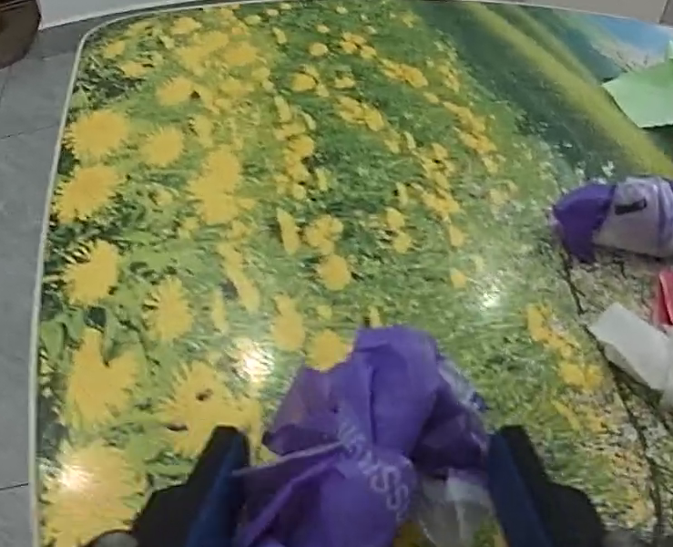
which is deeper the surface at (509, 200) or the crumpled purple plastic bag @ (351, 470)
The surface at (509, 200)
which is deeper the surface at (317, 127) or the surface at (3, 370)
The surface at (3, 370)
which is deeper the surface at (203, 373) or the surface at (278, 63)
The surface at (278, 63)
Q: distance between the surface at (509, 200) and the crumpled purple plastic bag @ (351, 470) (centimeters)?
16.4cm
